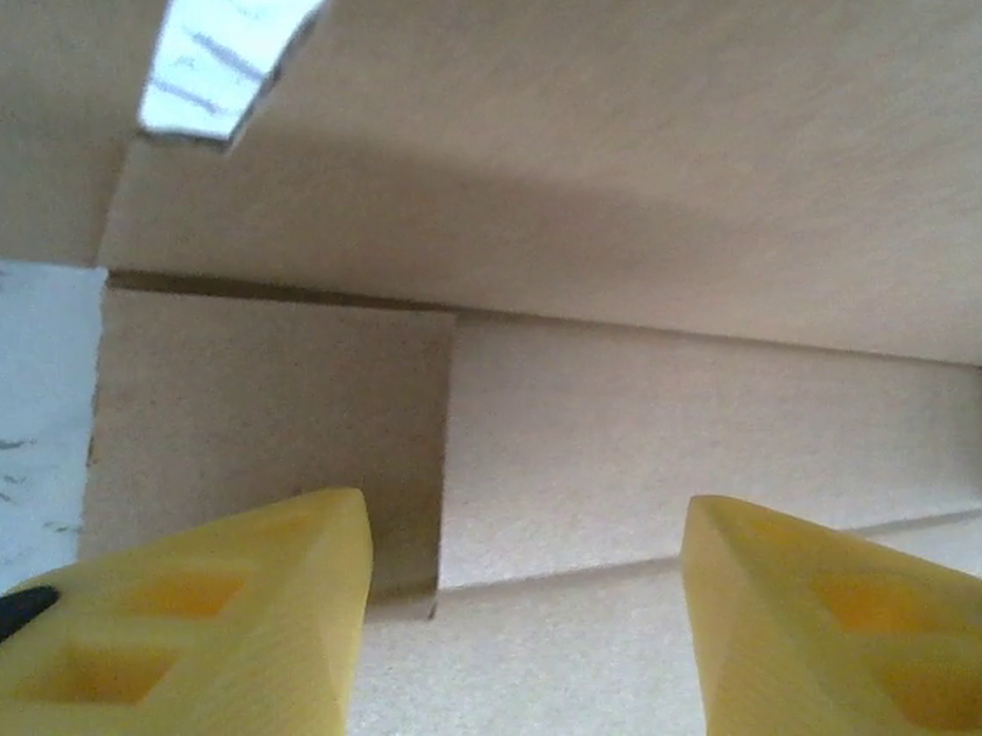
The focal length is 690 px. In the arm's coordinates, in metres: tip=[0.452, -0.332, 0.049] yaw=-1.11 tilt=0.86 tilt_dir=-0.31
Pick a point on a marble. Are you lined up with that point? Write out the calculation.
Marble: pixel (30, 313)
Where the gripper would land if it went straight down: (458, 503)
Gap right in the image ≈ -0.057 m
Gap up in the image ≈ 0.029 m
Image right, in the arm's axes = (cos(yaw), sin(yaw)) = (cos(-1.11), sin(-1.11)) = (0.445, -0.896)
Image up, in the arm's axes = (-sin(yaw), cos(yaw)) = (0.896, 0.445)
Move = gap right × image right + gap up × image up = -0.057 × (0.445, -0.896) + 0.029 × (0.896, 0.445) = (0.001, 0.064) m
Goal = tip + move = (0.452, -0.332) + (0.001, 0.064) = (0.453, -0.268) m
Length of the move = √(0.001² + 0.064²) = 0.064 m
Lined up (within 0.02 m)? 0.064 ≥ 0.02, so no
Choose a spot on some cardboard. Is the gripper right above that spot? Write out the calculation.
Cardboard: pixel (236, 405)
Where the gripper would land if it went straight down: (458, 503)
Gap right in the image ≈ -0.035 m
Gap up in the image ≈ 0.017 m
Image right, in the arm's axes = (cos(yaw), sin(yaw)) = (cos(-1.11), sin(-1.11)) = (0.445, -0.896)
Image up, in the arm's axes = (-sin(yaw), cos(yaw)) = (0.896, 0.445)
Move = gap right × image right + gap up × image up = -0.035 × (0.445, -0.896) + 0.017 × (0.896, 0.445) = (0.000, 0.039) m
Goal = tip + move = (0.452, -0.332) + (0.000, 0.039) = (0.452, -0.293) m
Length of the move = √(0.000² + 0.039²) = 0.039 m
Lined up (within 0.02 m)? 0.039 ≥ 0.02, so no
